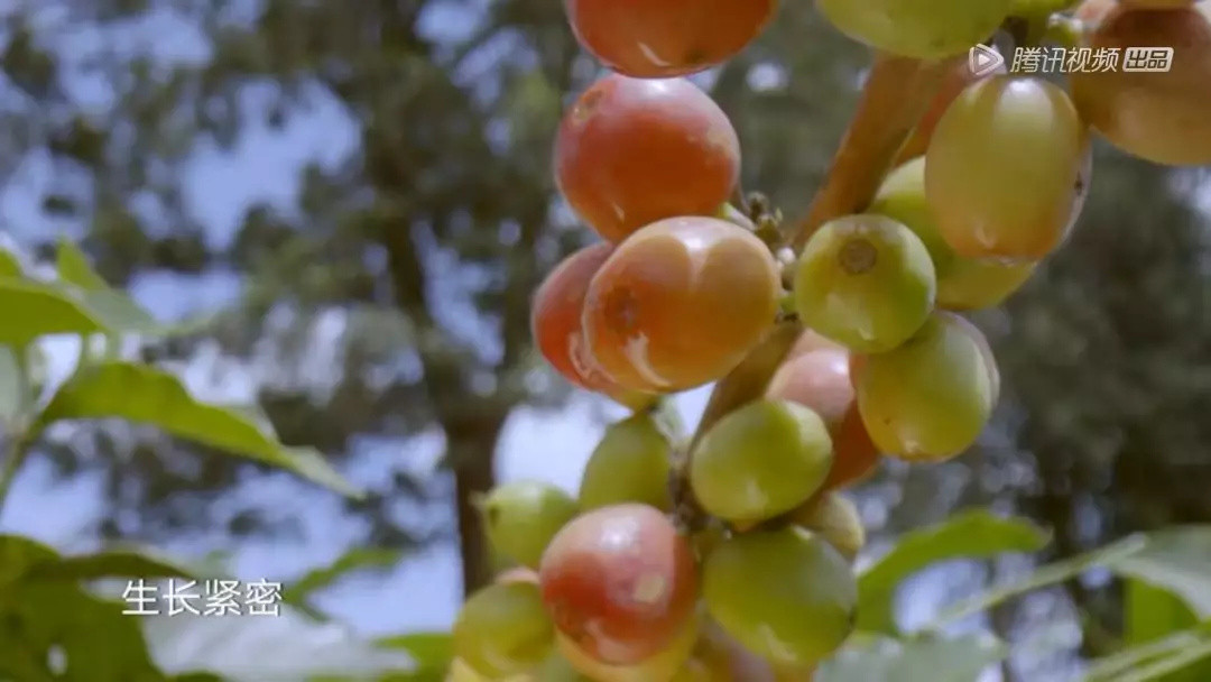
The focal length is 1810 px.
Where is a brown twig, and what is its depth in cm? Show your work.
Pixel: (874, 138)
Opposite edges: (796, 252), (920, 61)
Apparent size = √((920 - 796)² + (252 - 61)²) = 228 px
Physical size ≈ 1.7 cm
Distance = focal length · physical size / apparent size = 1810 · 1.7 / 228 = 13.5 cm
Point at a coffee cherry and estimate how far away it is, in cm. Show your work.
Pixel: (681, 304)
Opposite edges: (593, 352), (770, 256)
Apparent size = √((770 - 593)² + (352 - 256)²) = 201 px
Physical size ≈ 1.5 cm
Distance = focal length · physical size / apparent size = 1810 · 1.5 / 201 = 13.5 cm
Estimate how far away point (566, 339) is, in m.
0.15
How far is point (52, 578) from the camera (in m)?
0.21
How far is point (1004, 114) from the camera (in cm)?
12.1
